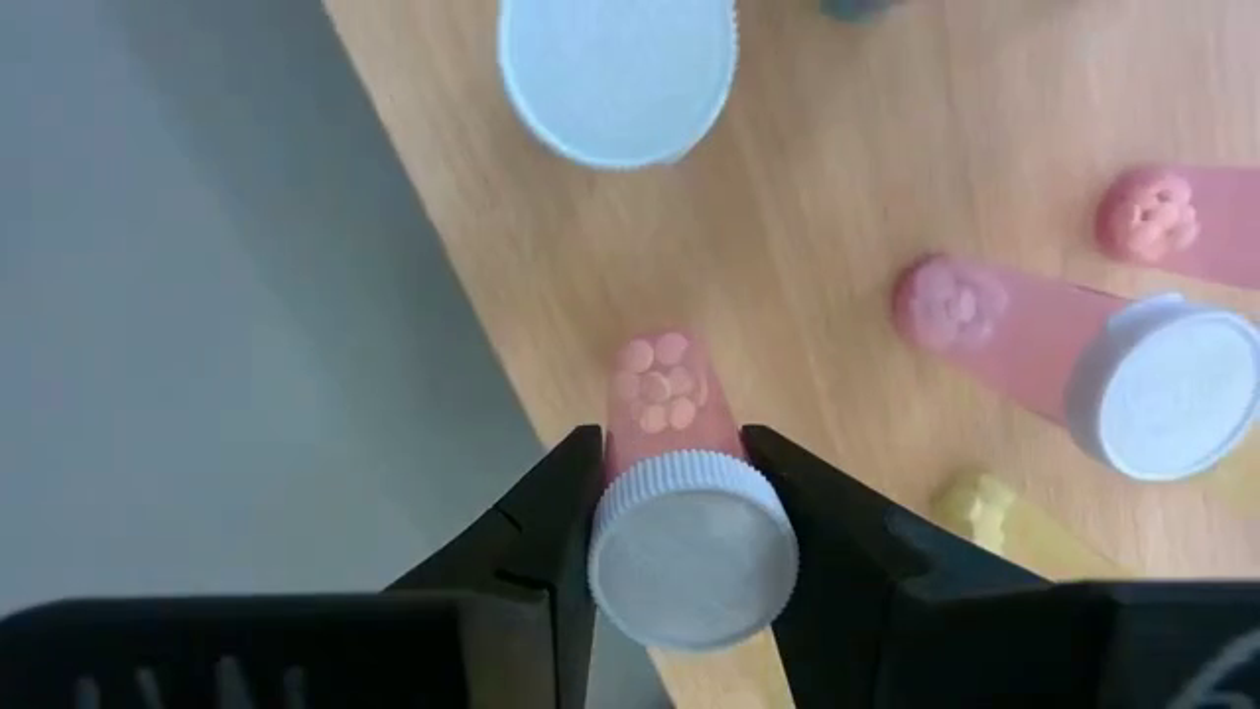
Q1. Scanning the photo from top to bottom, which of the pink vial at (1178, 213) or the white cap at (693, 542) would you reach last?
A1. the white cap

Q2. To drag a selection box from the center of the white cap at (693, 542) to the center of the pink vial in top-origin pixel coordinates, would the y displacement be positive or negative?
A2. negative

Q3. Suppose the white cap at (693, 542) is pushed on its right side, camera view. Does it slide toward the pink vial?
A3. no

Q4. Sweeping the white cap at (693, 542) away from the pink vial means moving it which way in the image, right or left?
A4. left

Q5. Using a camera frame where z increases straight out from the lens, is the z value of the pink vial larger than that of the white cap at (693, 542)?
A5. yes

